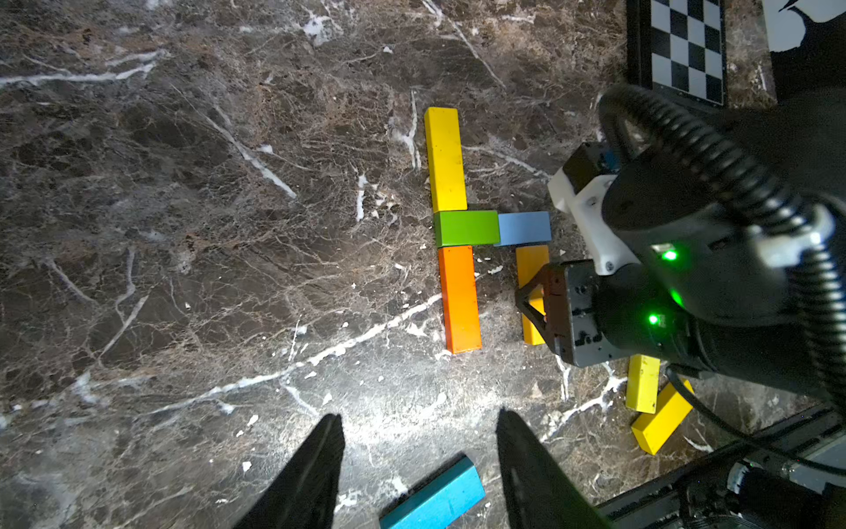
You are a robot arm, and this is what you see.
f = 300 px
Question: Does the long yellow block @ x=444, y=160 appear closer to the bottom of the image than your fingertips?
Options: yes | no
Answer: no

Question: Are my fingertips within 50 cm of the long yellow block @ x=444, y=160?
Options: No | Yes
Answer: Yes

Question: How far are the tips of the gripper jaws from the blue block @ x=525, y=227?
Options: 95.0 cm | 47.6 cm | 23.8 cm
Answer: 23.8 cm

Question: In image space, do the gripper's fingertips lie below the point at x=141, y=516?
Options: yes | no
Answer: no

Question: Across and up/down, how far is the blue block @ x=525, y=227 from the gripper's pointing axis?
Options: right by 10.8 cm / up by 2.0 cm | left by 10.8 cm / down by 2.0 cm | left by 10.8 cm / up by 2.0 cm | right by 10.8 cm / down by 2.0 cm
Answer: right by 10.8 cm / down by 2.0 cm

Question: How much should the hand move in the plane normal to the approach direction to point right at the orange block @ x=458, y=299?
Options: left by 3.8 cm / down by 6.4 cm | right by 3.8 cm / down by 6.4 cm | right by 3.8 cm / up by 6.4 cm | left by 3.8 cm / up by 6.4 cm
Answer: right by 3.8 cm / down by 6.4 cm

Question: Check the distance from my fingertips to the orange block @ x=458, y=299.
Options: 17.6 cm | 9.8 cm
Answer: 17.6 cm

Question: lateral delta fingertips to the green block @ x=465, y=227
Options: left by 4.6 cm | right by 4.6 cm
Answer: right by 4.6 cm

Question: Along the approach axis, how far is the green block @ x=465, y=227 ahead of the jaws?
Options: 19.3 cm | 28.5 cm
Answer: 19.3 cm

